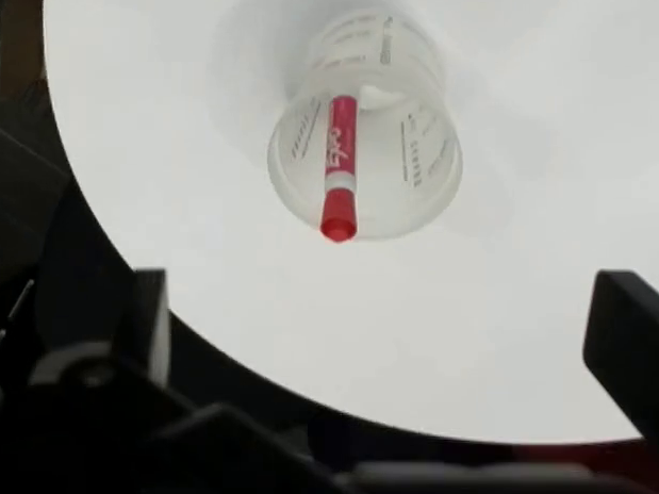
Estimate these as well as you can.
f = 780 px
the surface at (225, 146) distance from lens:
0.51 m.
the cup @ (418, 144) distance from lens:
0.43 m.
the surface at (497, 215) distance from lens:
0.53 m.
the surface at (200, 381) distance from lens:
1.06 m.
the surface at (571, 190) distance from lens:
0.51 m.
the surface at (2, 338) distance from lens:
1.37 m.
